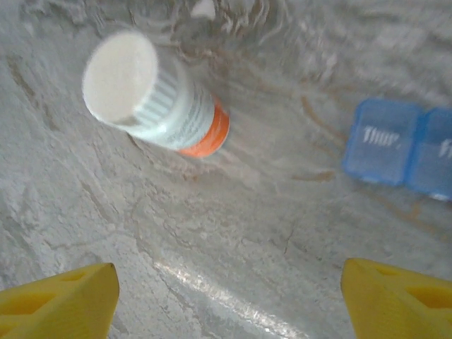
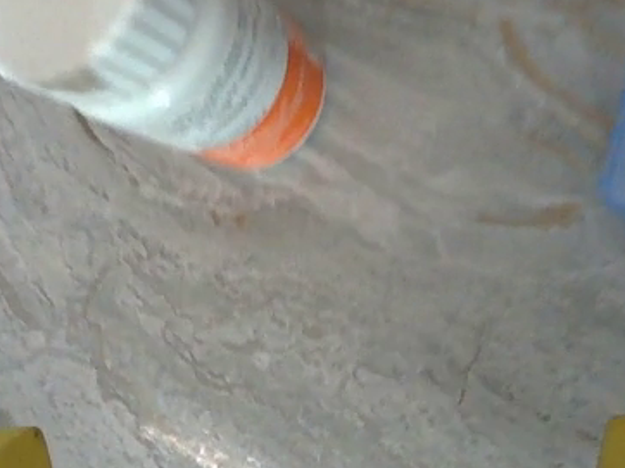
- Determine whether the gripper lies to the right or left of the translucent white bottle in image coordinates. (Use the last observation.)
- right
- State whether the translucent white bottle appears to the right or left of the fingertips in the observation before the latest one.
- left
